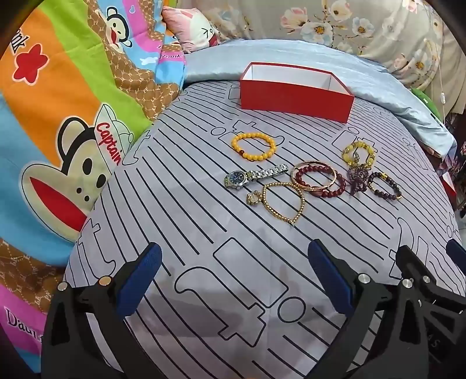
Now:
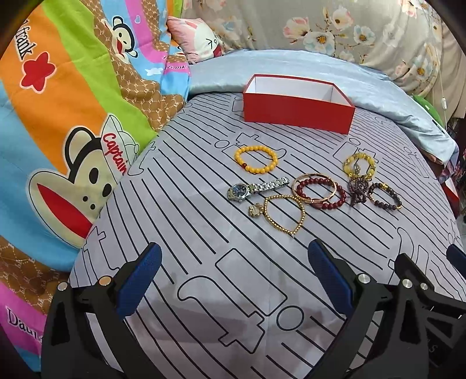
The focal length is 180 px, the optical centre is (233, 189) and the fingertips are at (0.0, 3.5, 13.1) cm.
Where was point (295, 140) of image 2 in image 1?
[293, 128]
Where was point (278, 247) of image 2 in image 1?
[278, 235]
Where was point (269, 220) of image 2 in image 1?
[268, 208]
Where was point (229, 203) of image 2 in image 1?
[226, 190]
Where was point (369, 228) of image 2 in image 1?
[369, 217]
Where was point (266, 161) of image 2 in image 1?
[264, 148]
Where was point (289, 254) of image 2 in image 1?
[290, 243]
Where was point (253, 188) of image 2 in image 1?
[251, 175]
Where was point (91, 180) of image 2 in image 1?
[85, 171]
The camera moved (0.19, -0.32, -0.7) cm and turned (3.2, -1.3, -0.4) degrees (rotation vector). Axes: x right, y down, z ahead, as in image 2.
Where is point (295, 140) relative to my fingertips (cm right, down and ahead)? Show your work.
In image 1: (293, 128)
Lens distortion: small
Without the rotation = (293, 128) rotated by (-3.2, 1.3, 0.4) degrees = (297, 139)
Parallax in x = 297 - 295 = 2 px, too small to triangulate
Estimated depth: about 30.1 cm
Right of the camera: about 11.1 cm
Down from the camera: about -8.7 cm
From the fingertips = (right, down, depth) - fingertips = (11.1, -8.7, 30.1) - (0.0, 3.5, 13.1) = (11.1, -12.2, 17.0) cm
Between the fingers? no
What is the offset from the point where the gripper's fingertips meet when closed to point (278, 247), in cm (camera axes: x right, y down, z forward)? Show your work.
In image 1: (278, 235)
Lens distortion: small
Without the rotation = (278, 235) rotated by (-3.2, 1.3, 0.4) degrees = (283, 247)
Parallax in x = 283 - 278 = 5 px, too small to triangulate
Estimated depth: about 18.0 cm
Right of the camera: about 4.8 cm
Down from the camera: about 6.2 cm
From the fingertips = (right, down, depth) - fingertips = (4.8, 6.2, 18.0) - (0.0, 3.5, 13.1) = (4.8, 2.7, 4.9) cm
Between the fingers? no
